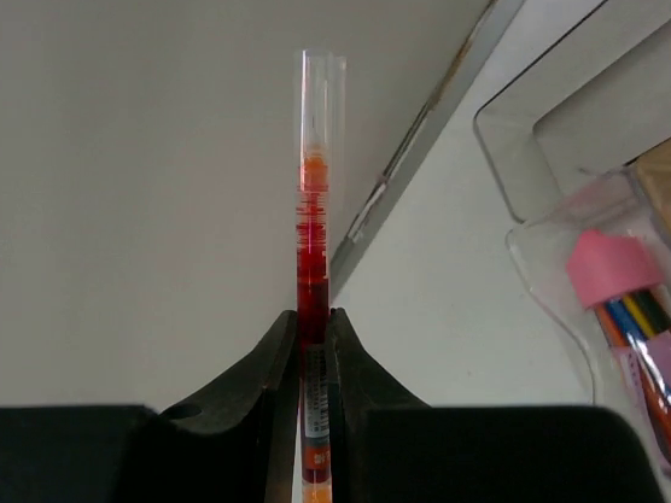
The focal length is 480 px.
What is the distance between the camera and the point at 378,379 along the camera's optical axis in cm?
8.8

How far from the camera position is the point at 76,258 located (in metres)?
0.393

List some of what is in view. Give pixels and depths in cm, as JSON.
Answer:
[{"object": "red-orange pen", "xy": [313, 241], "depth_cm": 12.7}]

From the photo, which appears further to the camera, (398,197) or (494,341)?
(398,197)

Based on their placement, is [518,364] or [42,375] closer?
[518,364]

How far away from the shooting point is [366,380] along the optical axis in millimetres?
87

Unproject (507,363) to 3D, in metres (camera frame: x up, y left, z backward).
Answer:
(-0.085, -0.130, -0.358)

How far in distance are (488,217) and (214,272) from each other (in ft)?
0.898

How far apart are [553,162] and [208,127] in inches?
9.60

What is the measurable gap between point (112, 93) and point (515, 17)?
280 mm

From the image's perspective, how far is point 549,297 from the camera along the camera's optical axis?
0.873 feet

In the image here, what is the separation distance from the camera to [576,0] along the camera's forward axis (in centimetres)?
30.1

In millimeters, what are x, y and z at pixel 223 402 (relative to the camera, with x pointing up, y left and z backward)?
(-24, 18, -76)

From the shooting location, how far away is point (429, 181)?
417 millimetres

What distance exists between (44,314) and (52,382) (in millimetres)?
127

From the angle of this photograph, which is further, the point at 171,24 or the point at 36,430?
the point at 171,24

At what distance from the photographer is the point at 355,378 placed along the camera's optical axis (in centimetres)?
8.8

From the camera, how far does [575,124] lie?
302 mm
